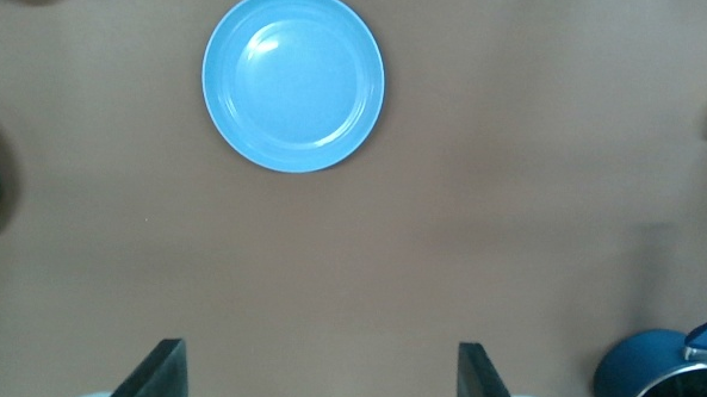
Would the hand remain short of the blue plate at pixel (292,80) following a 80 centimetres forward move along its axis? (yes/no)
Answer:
No.
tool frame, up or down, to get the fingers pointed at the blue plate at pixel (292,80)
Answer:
Up.
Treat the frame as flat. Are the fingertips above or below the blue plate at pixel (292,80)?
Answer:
Below.
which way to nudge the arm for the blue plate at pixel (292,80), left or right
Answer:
Left.
